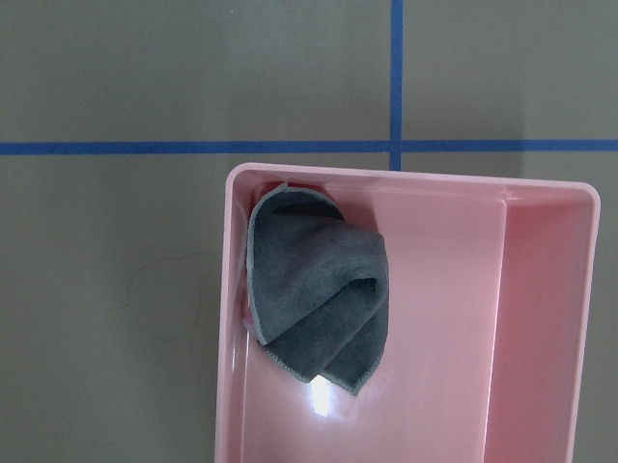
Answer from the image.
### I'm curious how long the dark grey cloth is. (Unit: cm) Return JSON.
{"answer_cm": 15.1}

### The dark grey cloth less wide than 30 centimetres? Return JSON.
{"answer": true}

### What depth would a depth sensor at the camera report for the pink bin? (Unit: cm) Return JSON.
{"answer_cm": 40.5}

